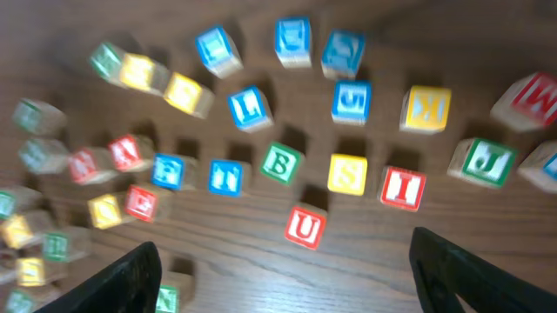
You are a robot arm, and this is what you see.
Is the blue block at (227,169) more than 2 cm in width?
Yep.
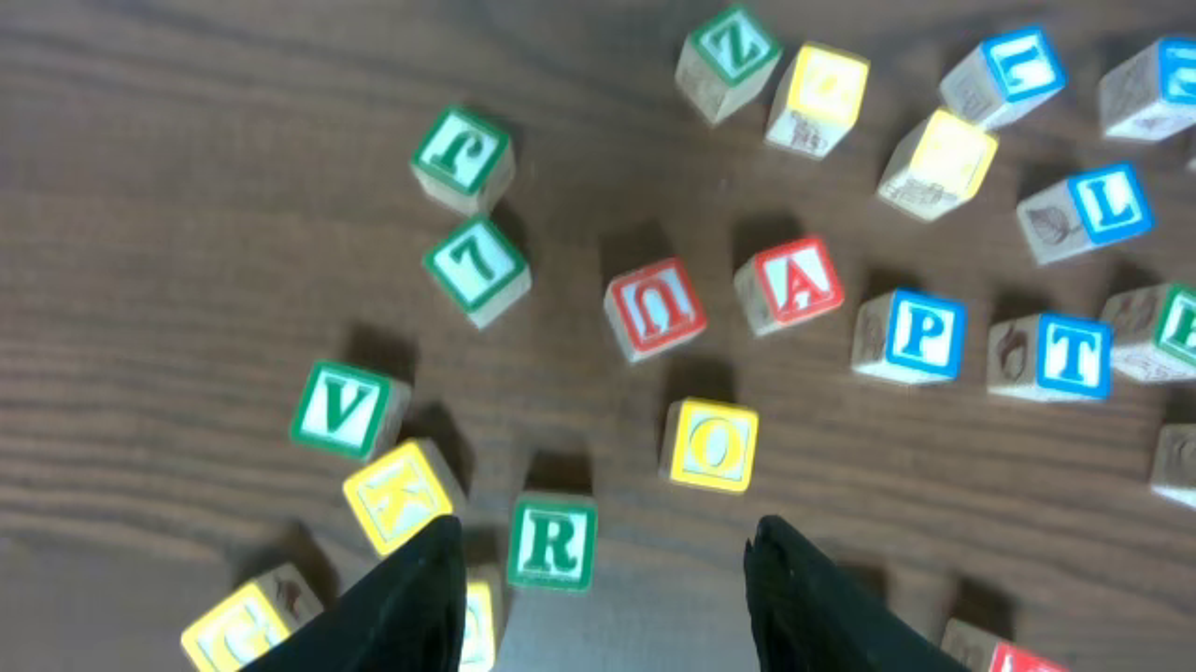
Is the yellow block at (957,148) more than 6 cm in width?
Nope.
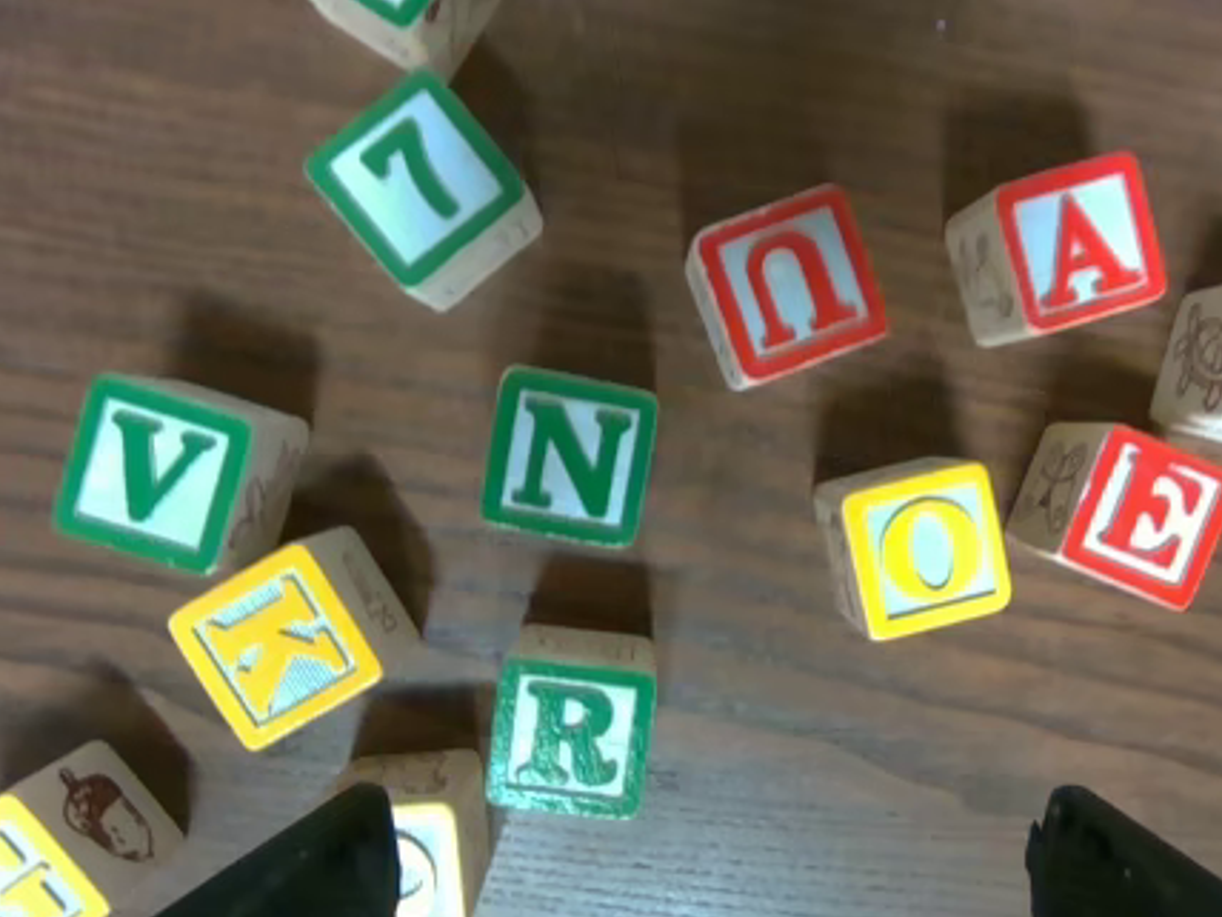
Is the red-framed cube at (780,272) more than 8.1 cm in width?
Nope.
